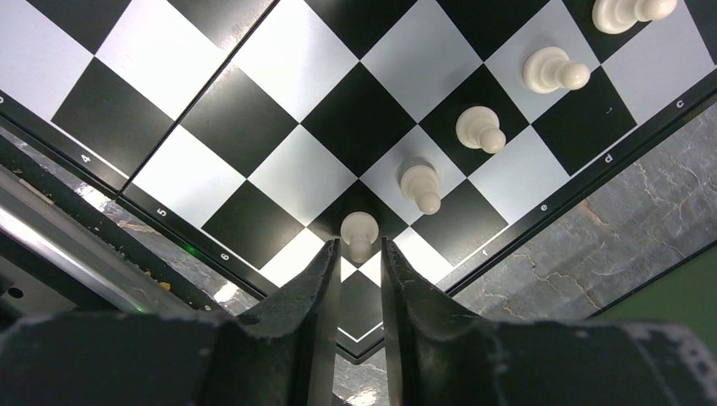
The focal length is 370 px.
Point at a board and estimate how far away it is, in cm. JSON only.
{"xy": [270, 85], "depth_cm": 13.1}
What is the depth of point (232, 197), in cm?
14.9
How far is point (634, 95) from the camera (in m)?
0.139
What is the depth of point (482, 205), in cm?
15.7
